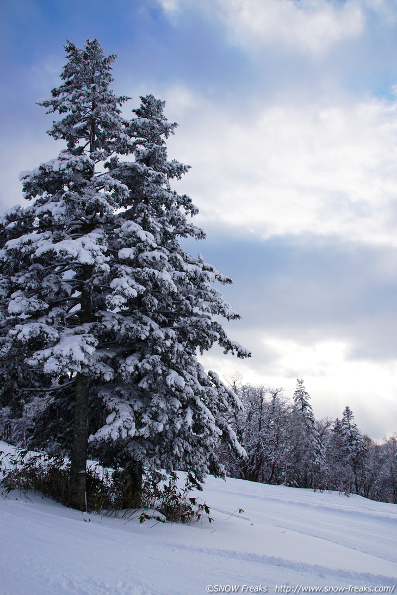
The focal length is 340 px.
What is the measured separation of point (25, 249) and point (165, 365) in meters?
4.29

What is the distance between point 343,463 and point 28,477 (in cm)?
4685

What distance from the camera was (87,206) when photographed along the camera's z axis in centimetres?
910

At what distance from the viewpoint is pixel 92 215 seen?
9023 mm

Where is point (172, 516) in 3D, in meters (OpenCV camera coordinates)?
(-0.59, 5.03, 7.73)

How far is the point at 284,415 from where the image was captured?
1721 inches

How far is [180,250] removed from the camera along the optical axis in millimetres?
10539

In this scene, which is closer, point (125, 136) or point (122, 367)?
point (122, 367)

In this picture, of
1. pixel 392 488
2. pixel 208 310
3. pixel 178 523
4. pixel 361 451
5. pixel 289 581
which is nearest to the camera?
pixel 289 581

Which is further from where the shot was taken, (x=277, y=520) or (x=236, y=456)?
(x=277, y=520)

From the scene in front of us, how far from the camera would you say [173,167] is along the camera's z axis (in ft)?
35.1

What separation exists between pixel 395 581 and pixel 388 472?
246 feet

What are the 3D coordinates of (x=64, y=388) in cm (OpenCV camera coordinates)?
(-358, 242, 898)

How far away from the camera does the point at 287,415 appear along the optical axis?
44.5 metres

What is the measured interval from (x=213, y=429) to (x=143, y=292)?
3.75 m

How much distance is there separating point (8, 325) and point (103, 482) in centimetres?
459

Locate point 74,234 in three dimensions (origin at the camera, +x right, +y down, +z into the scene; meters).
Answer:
(-3.23, -1.64, 8.77)

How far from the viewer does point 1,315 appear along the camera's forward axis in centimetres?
778

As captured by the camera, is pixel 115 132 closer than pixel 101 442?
No

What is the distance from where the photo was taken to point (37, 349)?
870 cm

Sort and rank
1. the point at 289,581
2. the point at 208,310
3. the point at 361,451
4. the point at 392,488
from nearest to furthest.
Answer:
the point at 289,581 → the point at 208,310 → the point at 361,451 → the point at 392,488

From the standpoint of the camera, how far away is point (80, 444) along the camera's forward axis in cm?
793

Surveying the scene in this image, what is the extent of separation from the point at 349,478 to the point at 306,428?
6.92 m
